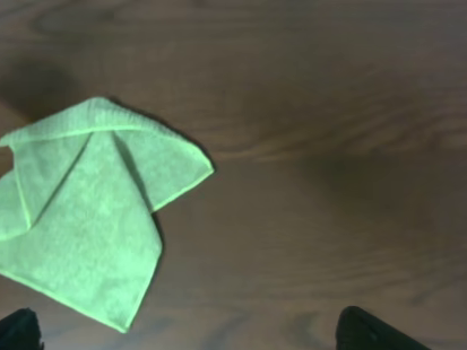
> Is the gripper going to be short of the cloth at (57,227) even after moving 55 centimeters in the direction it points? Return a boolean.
false
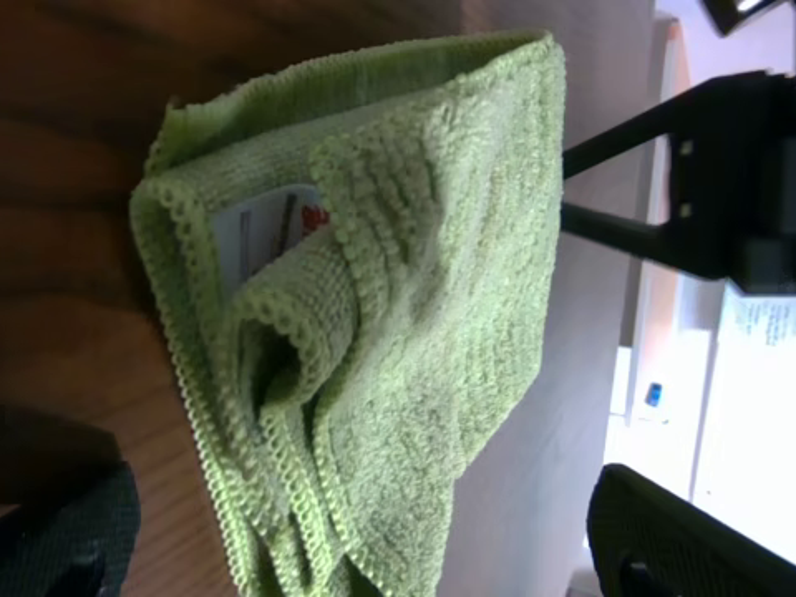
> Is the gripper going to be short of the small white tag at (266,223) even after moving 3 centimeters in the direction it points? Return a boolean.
false
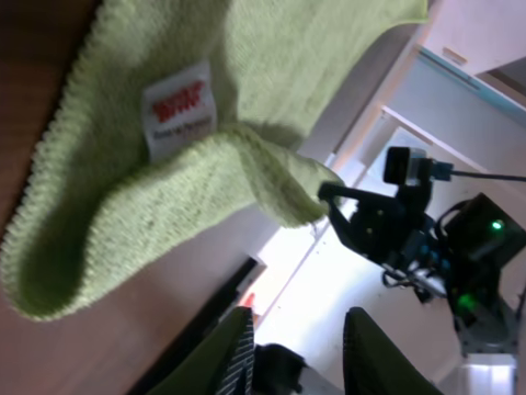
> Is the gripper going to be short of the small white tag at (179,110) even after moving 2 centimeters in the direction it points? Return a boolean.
true
